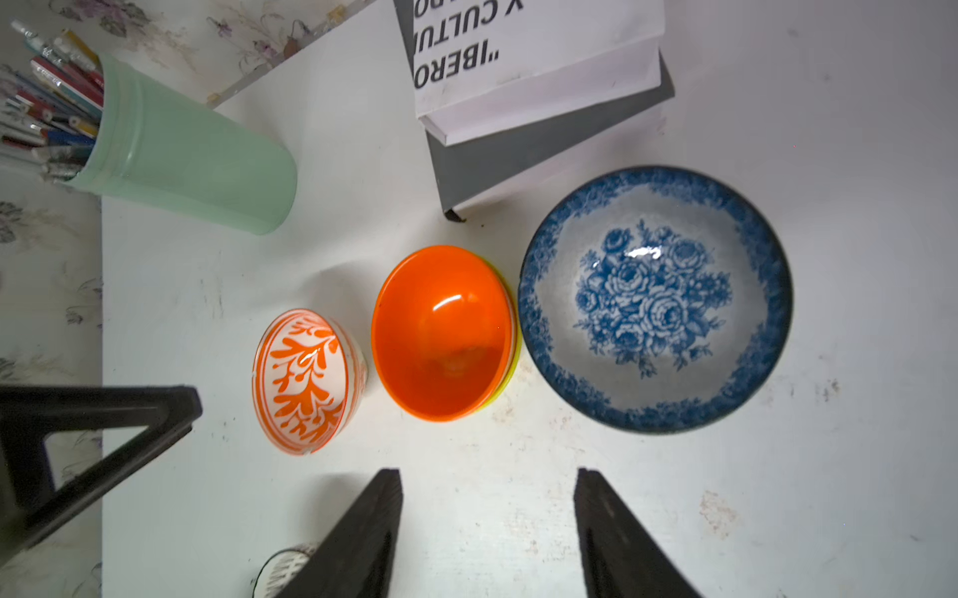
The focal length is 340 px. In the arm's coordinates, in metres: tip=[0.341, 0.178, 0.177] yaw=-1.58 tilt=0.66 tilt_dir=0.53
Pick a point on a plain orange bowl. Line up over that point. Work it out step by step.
Plain orange bowl: at (444, 325)
Going straight down, the gripper lands at: (567, 389)
Error right in the picture ~ -0.096 m
Error up in the picture ~ 0.045 m
Picture right, in the arm's axes = (cos(yaw), sin(yaw)) = (cos(-1.58), sin(-1.58)) = (-0.009, -1.000)
Picture up, in the arm's axes = (-sin(yaw), cos(yaw)) = (1.000, -0.009)
Move = error right * picture right + error up * picture up = -0.096 * (-0.009, -1.000) + 0.045 * (1.000, -0.009) = (0.046, 0.096) m
Goal = tip + move = (0.341, 0.178) + (0.046, 0.096) = (0.387, 0.274) m
Length of the move = sqrt(0.046**2 + 0.096**2) = 0.106 m
Already lined up (within 0.02 m)? 0.106 >= 0.02, so no
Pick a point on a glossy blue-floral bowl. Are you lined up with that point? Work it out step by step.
Glossy blue-floral bowl: at (656, 281)
Going straight down, the gripper lands at: (567, 389)
Error right in the picture ~ 0.058 m
Error up in the picture ~ 0.068 m
Picture right, in the arm's axes = (cos(yaw), sin(yaw)) = (cos(-1.58), sin(-1.58)) = (-0.009, -1.000)
Picture up, in the arm's axes = (-sin(yaw), cos(yaw)) = (1.000, -0.009)
Move = error right * picture right + error up * picture up = 0.058 * (-0.009, -1.000) + 0.068 * (1.000, -0.009) = (0.067, -0.059) m
Goal = tip + move = (0.341, 0.178) + (0.067, -0.059) = (0.408, 0.119) m
Length of the move = sqrt(0.067**2 + (-0.059)**2) = 0.089 m
Lined up (within 0.02 m)? 0.089 >= 0.02, so no
